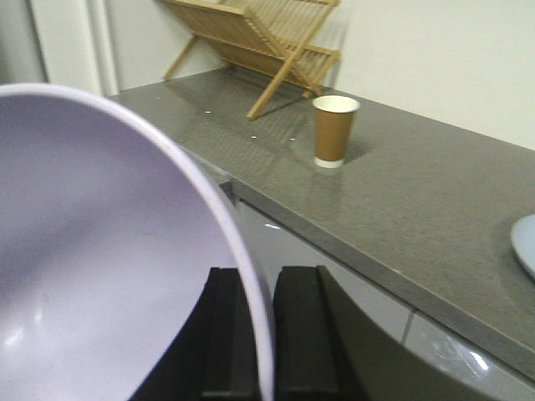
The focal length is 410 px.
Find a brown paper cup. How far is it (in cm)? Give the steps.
Position in the image: (335, 110)
Edge pixels: (336, 95), (336, 166)
Size in pixels = 166 - 95 = 71 px
Actual size ≈ 14.9 cm
Depth = focal length * actual size / size in pixels = 410 * 14.9 / 71 = 86.0 cm
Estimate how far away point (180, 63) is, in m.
1.36
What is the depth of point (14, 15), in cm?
101.0
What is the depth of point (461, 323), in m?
0.56
